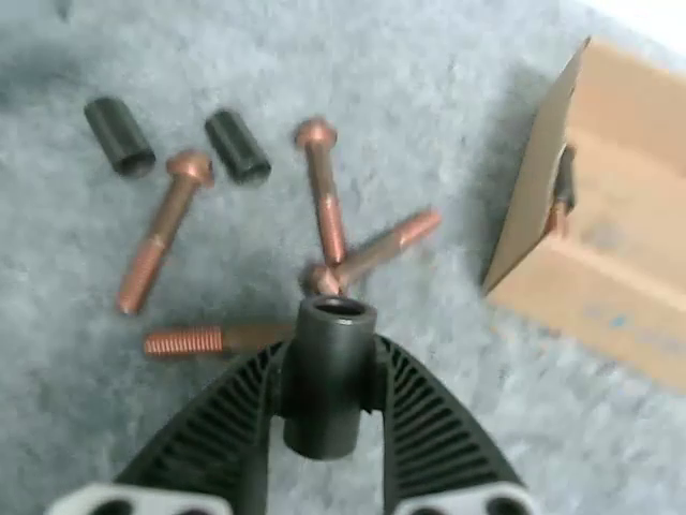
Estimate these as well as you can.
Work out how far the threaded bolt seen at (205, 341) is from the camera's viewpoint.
Around 172 millimeters.
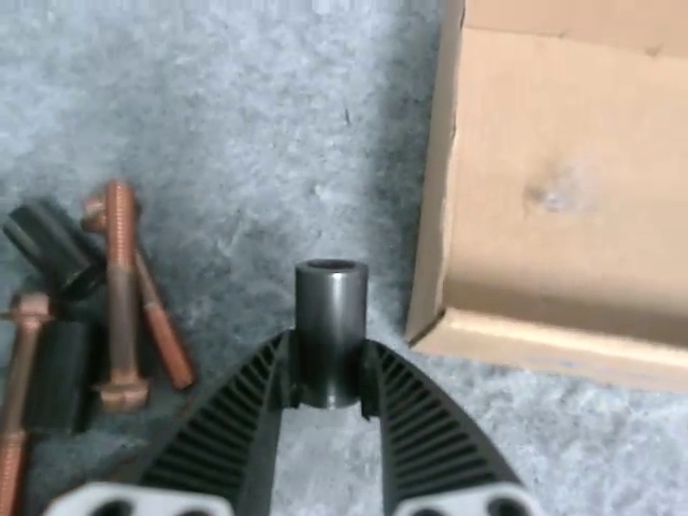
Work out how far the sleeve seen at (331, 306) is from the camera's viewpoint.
Around 122 millimeters.
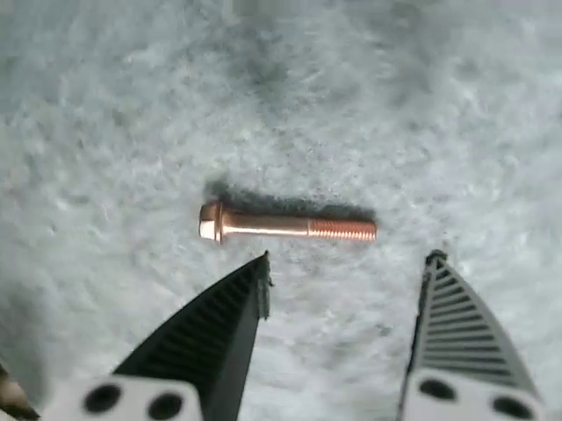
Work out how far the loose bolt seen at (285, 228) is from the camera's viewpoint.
Around 171 millimeters.
